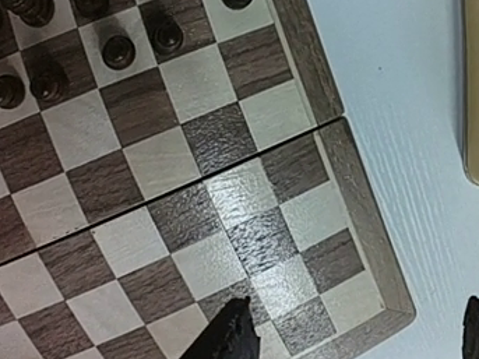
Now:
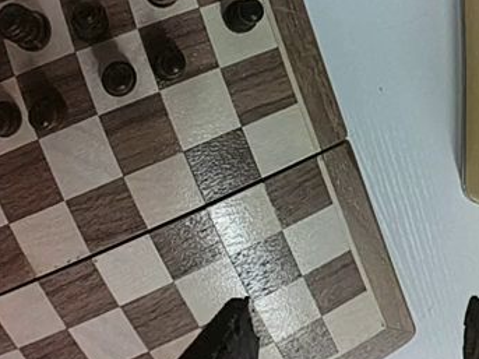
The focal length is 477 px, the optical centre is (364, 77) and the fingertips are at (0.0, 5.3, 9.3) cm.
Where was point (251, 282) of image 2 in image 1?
[248, 257]
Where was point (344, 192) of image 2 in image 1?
[341, 168]
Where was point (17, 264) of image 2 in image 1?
[17, 235]
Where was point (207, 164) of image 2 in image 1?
[204, 137]
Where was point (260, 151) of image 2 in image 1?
[256, 125]
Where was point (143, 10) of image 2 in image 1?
out of view
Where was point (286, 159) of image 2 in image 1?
[283, 134]
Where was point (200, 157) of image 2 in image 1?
[197, 130]
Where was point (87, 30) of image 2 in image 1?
[86, 2]
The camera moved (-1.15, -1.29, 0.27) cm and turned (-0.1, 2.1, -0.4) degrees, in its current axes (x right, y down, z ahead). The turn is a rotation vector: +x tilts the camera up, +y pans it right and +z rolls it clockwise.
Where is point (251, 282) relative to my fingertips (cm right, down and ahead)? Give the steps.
In image 1: (248, 257)
Lens distortion: too large to triangulate
Depth ≈ 22.3 cm
Right of the camera ≈ -5.7 cm
Down from the camera ≈ 10.4 cm
Offset = (right, down, depth) - fingertips = (-5.7, 10.4, 22.3) - (0.0, 5.3, 9.3) = (-5.7, 5.1, 13.0) cm
Between the fingers? no
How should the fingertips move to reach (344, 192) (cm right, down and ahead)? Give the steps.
In image 1: (341, 168)
Lens distortion: small
Without the rotation = (341, 168) rotated by (0.1, -2.1, 0.4) degrees = (323, 167)
Disparity in y = 167 - 192 = -25 px
Pixels from centre = 167 - 77 = 90 px
Depth = (focal length × move down - pixels from centre × move ahead) / disparity = (477 × (-1.29) - 90 × 0.27) / (-25) = (-615.33 - 24.3) / (-25) = -639.63 / (-25) = 25.6 cm
Right of the camera = (x - centre x) × depth / focal length = (344 - 364) × 25.6 / 477 = -1.1 cm
Down from the camera = (y - centre y) × depth / focal length = (192 - 77) × 25.6 / 477 = 6.2 cm
Offset = (right, down, depth) - fingertips = (-1.1, 6.2, 25.6) - (0.0, 5.3, 9.3) = (-1.1, 0.9, 16.3) cm
Between the fingers? no
